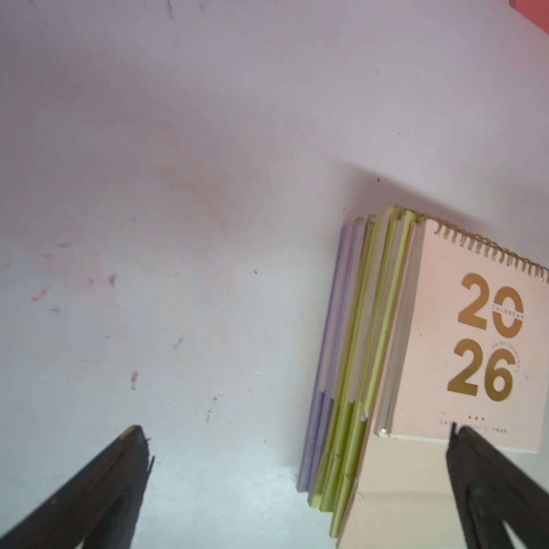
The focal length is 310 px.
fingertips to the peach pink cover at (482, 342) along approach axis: 11.5 cm
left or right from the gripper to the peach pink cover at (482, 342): Right
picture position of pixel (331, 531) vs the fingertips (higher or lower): Lower
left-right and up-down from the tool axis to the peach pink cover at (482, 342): Right by 13.7 cm / down by 5.6 cm
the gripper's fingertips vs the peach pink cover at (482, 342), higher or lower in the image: Lower
